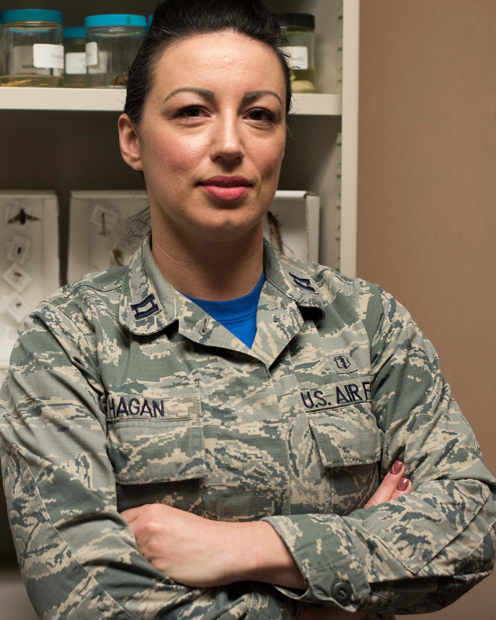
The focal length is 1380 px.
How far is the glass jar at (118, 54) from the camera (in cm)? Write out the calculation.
Edges: (115, 14), (115, 86)
Actual size ~ 7.5 cm
Size in pixels = 86 - 14 = 72 px
Depth = focal length * actual size / size in pixels = 1380 * 7.5 / 72 = 143.8 cm
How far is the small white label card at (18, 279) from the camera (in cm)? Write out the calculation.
Edges: (7, 269), (27, 286)
Actual size ~ 2.9 cm
Size in pixels = sqrt((27 - 7)**2 + (286 - 269)**2) = 26 px
Depth = focal length * actual size / size in pixels = 1380 * 2.9 / 26 = 153.9 cm
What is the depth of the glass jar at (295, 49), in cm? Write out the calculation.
Edges: (294, 12), (295, 92)
Actual size ~ 8.4 cm
Size in pixels = sqrt((295 - 294)**2 + (92 - 12)**2) = 80 px
Depth = focal length * actual size / size in pixels = 1380 * 8.4 / 80 = 144.9 cm
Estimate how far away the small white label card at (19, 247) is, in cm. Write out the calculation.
Edges: (18, 235), (18, 263)
Actual size ~ 3.1 cm
Size in pixels = 263 - 235 = 28 px
Depth = focal length * actual size / size in pixels = 1380 * 3.1 / 28 = 152.8 cm
